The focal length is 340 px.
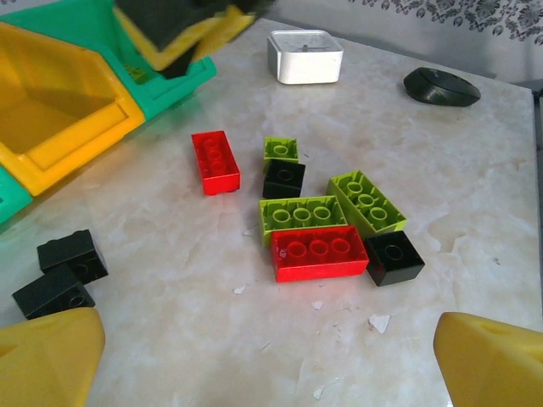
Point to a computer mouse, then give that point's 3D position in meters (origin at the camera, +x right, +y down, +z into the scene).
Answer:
(441, 85), at (0.219, -0.151, 0.413)

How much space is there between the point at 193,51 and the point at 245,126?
0.534 ft

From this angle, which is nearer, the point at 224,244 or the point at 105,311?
the point at 105,311

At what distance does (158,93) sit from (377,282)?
26.9cm

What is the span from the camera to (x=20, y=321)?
0.21 m

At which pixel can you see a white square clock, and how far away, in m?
(305, 57), 0.413 m

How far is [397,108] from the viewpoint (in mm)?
416

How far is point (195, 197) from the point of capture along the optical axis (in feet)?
0.95

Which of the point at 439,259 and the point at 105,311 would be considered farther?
the point at 439,259

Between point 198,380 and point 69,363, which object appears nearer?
point 69,363

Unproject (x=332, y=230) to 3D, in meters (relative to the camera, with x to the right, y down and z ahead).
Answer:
(0.049, 0.018, 0.246)

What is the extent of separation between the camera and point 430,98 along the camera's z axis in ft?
1.37

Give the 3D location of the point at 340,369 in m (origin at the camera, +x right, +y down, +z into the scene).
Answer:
(0.045, 0.099, 0.201)

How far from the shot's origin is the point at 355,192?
0.28 metres

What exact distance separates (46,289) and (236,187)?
0.16m

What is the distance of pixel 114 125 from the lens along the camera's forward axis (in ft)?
0.97

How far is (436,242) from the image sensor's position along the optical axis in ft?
0.90

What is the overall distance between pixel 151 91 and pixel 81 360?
0.964 feet

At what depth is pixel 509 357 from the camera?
0.07m
